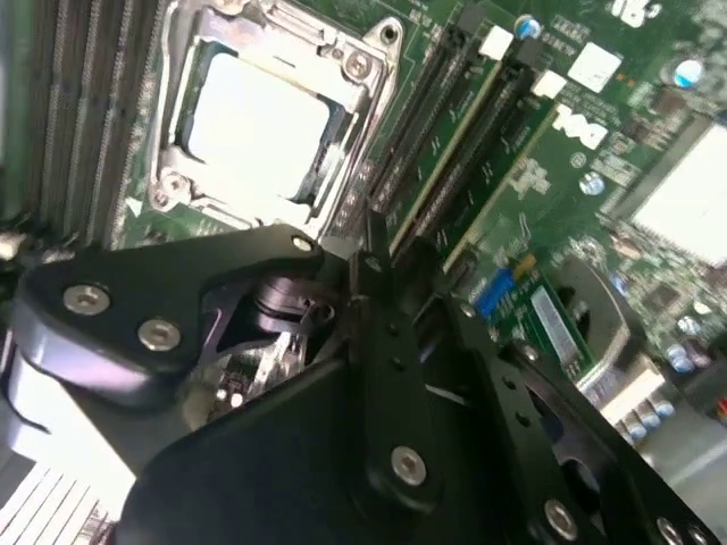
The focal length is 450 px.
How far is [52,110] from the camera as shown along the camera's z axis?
0.166 meters

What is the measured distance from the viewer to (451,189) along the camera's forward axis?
17.2 cm

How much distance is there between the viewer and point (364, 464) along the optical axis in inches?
2.47

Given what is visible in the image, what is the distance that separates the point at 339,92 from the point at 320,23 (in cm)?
2.2

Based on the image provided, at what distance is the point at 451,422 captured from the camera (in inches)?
3.44

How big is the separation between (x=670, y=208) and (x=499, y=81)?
0.080 meters

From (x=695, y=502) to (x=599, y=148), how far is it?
6.63 inches

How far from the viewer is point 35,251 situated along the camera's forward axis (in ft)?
0.603

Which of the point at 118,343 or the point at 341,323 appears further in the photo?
the point at 341,323

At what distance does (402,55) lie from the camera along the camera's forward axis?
0.150 m

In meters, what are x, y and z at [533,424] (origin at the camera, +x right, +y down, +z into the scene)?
(0.033, 0.030, 0.085)

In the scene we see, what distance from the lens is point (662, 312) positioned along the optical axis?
0.650 ft

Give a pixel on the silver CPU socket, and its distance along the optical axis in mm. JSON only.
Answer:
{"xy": [256, 114], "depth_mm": 157}

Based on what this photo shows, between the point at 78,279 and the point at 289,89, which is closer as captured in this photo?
the point at 78,279

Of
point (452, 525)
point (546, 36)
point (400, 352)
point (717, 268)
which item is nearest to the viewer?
point (452, 525)

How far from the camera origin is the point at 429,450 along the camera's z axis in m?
0.069

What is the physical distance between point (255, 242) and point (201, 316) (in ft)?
0.105

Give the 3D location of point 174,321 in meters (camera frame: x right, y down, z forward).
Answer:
(-0.031, 0.009, 0.074)
